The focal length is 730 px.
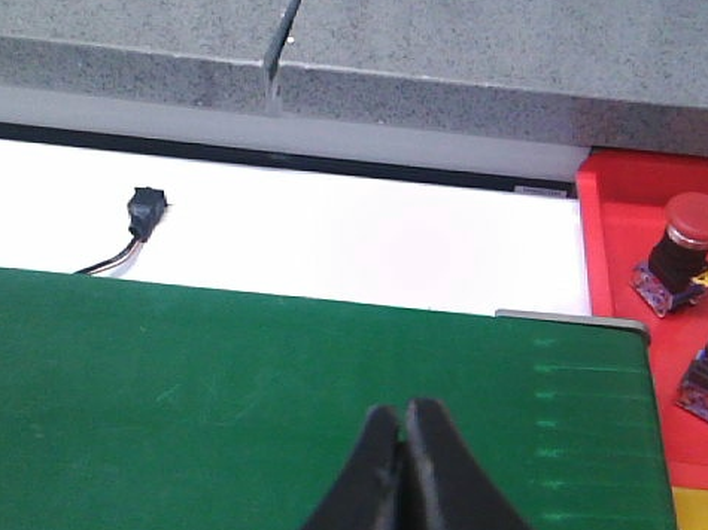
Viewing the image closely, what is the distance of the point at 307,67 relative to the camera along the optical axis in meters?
0.47

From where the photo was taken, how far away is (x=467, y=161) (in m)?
0.54

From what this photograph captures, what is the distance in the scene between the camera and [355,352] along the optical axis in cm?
35.6

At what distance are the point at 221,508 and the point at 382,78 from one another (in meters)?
0.28

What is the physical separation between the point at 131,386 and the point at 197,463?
0.170ft

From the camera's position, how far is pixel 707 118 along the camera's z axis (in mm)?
454

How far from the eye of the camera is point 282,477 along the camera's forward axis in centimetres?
31.5

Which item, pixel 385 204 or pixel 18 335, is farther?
pixel 385 204

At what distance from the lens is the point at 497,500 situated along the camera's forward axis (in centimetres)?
8.3

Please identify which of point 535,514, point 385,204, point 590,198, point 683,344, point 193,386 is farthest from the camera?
point 385,204

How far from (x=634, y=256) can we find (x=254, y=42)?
0.29 m

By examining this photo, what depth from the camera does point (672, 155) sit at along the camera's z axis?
48.7cm

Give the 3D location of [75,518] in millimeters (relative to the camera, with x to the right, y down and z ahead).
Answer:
(-111, 101, 303)

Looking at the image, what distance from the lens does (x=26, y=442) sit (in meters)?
0.33

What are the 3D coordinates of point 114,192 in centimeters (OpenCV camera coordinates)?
(-16.9, -5.1, 53.2)

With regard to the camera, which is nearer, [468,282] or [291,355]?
[291,355]

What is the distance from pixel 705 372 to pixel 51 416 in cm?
32.4

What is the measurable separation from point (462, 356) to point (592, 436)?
7.0cm

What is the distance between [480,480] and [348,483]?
0.62 inches

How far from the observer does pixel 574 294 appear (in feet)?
1.55

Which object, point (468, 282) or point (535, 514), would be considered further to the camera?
point (468, 282)

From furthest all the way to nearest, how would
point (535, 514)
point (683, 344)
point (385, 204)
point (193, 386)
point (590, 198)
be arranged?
point (385, 204) > point (590, 198) > point (683, 344) > point (193, 386) > point (535, 514)

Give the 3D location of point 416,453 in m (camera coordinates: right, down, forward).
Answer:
(0.008, 0.024, 0.094)
